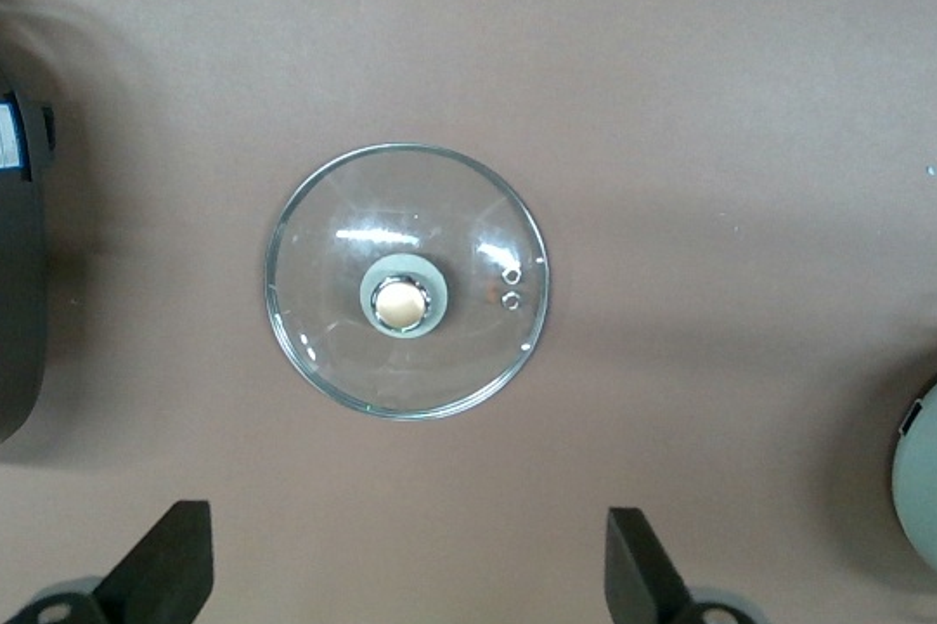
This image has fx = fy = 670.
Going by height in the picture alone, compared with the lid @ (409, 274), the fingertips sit lower.
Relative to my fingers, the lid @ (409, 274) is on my left.
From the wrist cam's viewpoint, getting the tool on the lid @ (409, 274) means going up.
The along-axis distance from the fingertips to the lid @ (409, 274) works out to 36.5cm.
